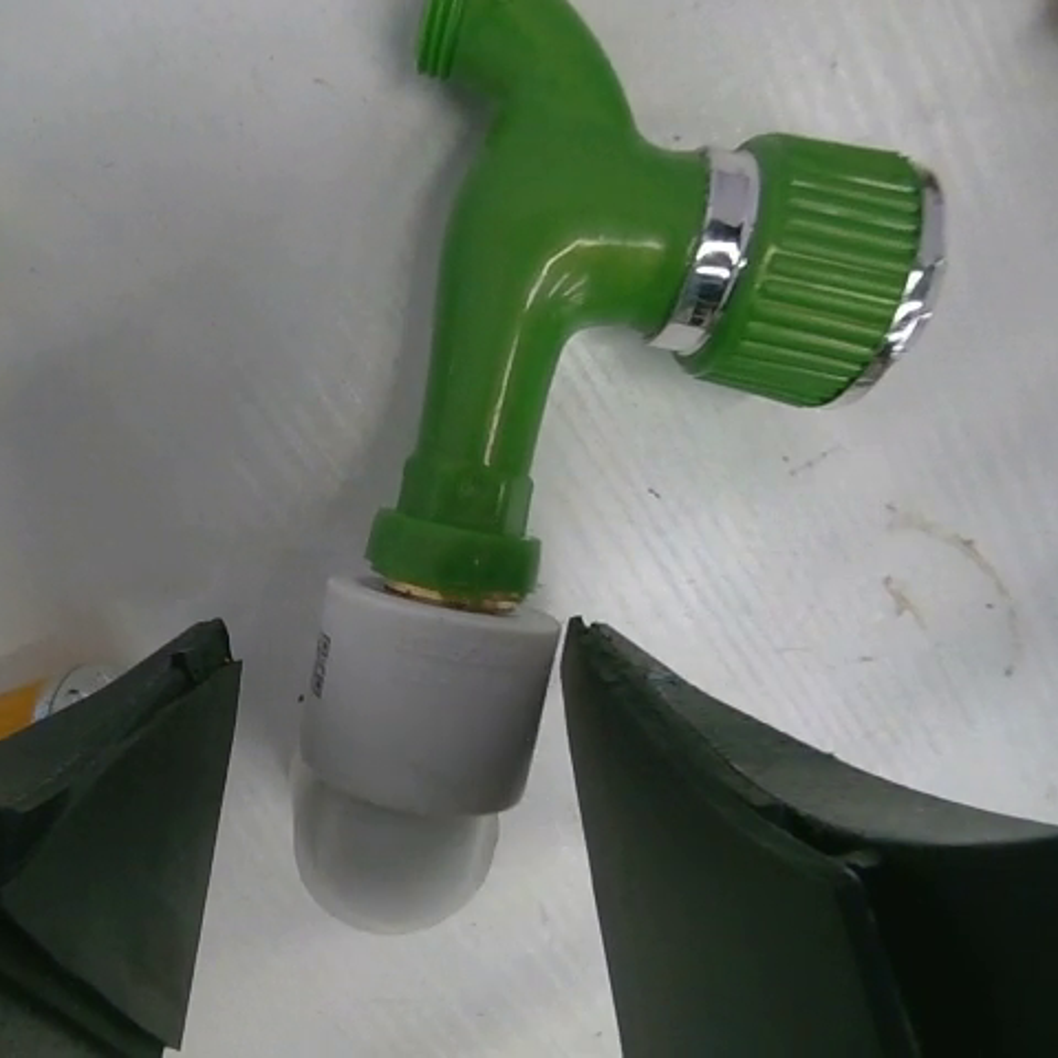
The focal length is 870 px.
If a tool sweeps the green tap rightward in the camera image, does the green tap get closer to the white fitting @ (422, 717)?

no

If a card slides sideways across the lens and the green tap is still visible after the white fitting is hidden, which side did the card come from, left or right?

left

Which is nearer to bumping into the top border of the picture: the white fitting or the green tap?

the green tap

